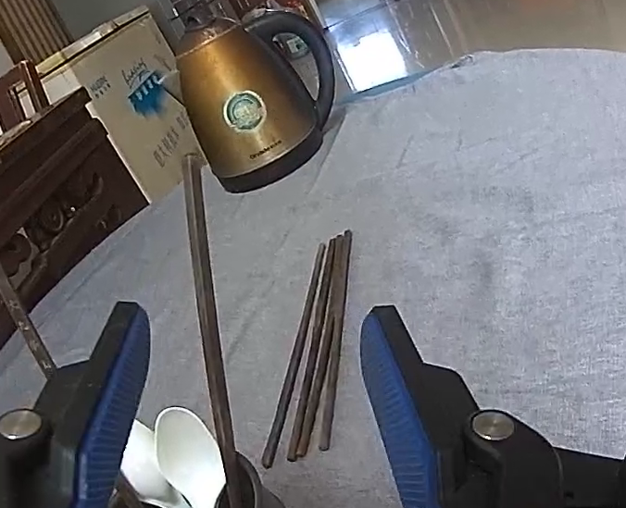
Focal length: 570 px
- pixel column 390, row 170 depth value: 59.7 cm
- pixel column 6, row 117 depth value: 146.7 cm
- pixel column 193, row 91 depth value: 69.1 cm
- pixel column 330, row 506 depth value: 30.1 cm
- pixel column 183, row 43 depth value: 68.3 cm
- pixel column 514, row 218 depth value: 43.4 cm
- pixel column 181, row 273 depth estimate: 62.4 cm
